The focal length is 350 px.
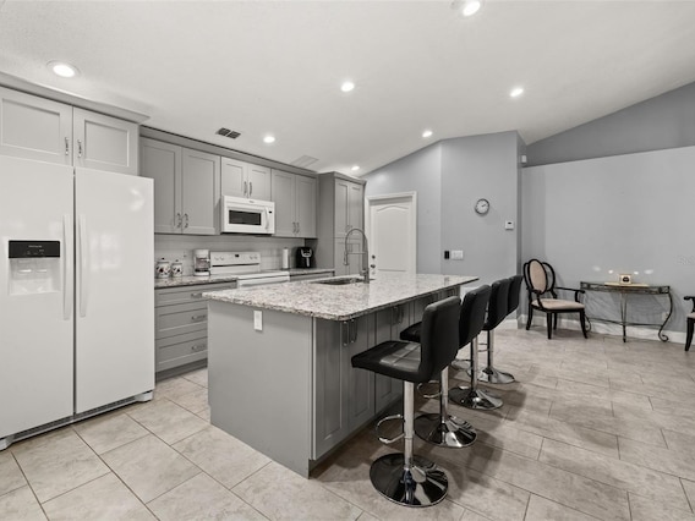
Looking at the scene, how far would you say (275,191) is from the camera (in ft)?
15.8

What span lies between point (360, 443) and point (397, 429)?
1.04ft

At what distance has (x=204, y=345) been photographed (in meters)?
3.46

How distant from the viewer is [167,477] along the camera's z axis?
1789 mm

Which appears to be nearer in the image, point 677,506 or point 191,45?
point 677,506

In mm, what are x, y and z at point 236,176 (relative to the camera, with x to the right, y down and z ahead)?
(-1394, -1046, 4273)

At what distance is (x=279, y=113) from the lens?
3.58 metres

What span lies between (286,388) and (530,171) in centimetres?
540

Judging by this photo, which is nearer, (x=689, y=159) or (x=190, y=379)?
(x=190, y=379)

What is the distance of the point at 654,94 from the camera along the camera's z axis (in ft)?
16.4

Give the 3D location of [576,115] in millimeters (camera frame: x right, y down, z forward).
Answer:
(3259, -2073, 5150)

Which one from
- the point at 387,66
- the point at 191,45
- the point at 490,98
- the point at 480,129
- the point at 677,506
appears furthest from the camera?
the point at 480,129

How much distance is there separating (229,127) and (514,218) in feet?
13.3

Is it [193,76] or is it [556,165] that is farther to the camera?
[556,165]

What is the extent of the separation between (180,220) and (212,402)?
212 centimetres

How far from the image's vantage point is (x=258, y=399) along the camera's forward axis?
2038 mm

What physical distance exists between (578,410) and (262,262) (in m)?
3.87

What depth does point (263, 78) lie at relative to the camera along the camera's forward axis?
2.96m

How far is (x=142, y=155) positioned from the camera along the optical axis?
333 cm

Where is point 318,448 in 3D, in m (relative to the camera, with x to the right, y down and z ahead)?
(-0.16, 0.99, 1.83)

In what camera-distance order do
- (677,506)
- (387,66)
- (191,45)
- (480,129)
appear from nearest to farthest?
1. (677,506)
2. (191,45)
3. (387,66)
4. (480,129)

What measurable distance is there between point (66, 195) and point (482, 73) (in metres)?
3.83

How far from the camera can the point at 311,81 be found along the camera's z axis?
3.15m
